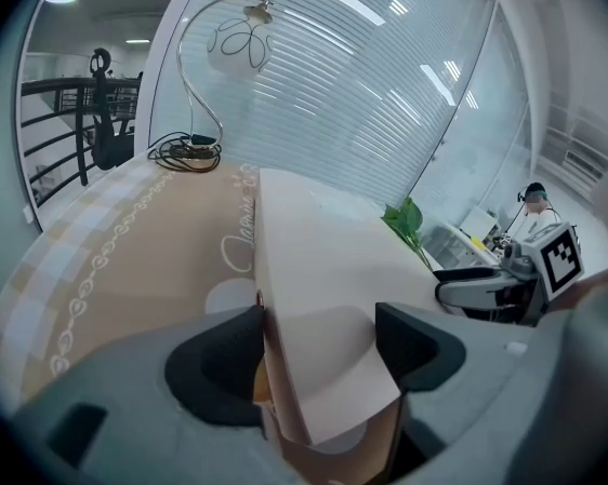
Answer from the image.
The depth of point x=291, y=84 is 35.1 cm.
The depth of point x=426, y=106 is 43.4 cm.
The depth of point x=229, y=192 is 29.0 cm.
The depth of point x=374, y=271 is 12.8 cm.
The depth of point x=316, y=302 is 9.9 cm.
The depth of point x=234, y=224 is 23.1 cm.
